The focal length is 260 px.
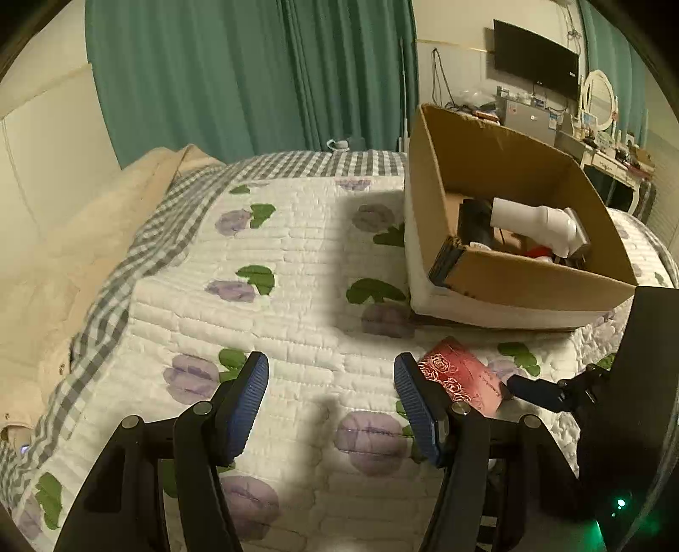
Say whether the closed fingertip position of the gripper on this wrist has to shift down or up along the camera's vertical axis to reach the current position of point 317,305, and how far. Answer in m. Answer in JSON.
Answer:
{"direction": "up", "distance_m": 0.023}

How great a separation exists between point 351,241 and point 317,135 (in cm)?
199.2

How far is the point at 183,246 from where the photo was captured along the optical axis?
0.27 metres

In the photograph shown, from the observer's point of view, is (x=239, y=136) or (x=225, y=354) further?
(x=239, y=136)

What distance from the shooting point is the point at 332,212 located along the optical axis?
28.4cm

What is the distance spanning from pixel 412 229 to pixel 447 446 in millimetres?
169

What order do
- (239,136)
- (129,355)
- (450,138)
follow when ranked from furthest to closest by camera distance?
(239,136) > (450,138) > (129,355)

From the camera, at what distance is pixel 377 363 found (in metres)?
0.18

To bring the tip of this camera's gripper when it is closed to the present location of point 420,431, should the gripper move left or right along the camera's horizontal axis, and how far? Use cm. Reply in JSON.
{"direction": "right", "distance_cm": 3.2}

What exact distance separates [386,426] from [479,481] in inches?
4.33

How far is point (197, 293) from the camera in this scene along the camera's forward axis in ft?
0.67

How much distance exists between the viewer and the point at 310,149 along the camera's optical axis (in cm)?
192.5

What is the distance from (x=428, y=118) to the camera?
205 mm

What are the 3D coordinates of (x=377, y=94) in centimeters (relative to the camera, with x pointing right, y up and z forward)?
(35.5, 145.8, 152.5)

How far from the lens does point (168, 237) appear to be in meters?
0.29

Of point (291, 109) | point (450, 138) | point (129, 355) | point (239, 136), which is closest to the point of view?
point (129, 355)

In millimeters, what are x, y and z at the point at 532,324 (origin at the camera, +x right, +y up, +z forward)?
(169, -28, 169)

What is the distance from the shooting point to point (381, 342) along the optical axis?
194mm

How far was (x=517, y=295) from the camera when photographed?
136 mm

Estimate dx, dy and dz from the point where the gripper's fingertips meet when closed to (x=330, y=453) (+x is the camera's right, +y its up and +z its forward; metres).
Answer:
(0.001, -0.063, 0.005)

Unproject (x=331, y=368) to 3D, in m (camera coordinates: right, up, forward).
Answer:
(0.001, -0.054, 0.175)

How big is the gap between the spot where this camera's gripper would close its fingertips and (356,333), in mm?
72

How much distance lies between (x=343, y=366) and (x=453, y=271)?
9.7 centimetres

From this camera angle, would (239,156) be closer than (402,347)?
No

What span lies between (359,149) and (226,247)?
1.79 meters

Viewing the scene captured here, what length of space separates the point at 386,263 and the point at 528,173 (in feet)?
0.72
